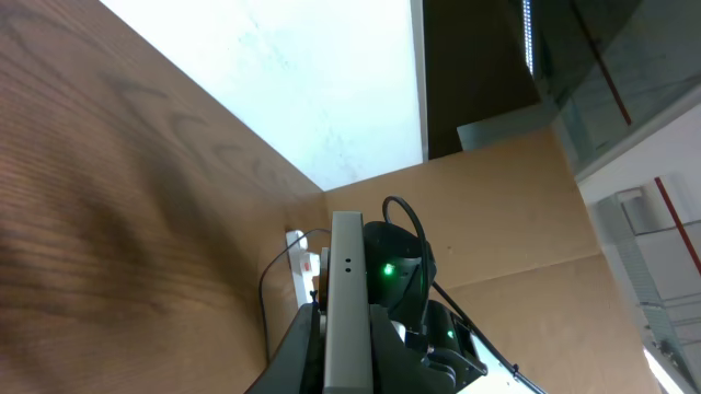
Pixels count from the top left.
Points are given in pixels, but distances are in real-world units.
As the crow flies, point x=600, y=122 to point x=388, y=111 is 93.9 in.
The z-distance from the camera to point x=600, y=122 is 97.5 in.
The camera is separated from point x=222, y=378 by 17.6 in.
